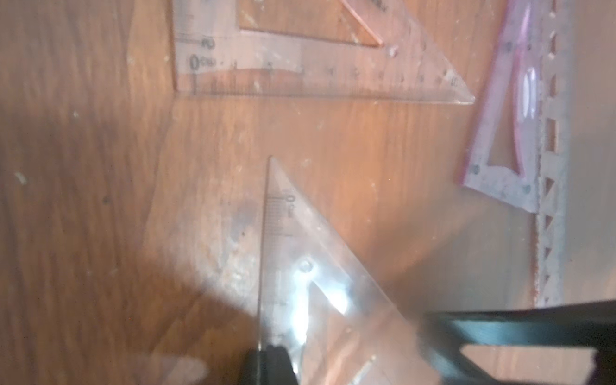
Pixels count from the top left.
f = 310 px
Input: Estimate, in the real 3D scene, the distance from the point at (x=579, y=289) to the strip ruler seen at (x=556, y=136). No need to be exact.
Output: 12 centimeters
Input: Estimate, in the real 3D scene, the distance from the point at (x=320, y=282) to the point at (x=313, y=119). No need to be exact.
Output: 5 centimeters
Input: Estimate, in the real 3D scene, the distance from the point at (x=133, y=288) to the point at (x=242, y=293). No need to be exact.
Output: 3 centimeters
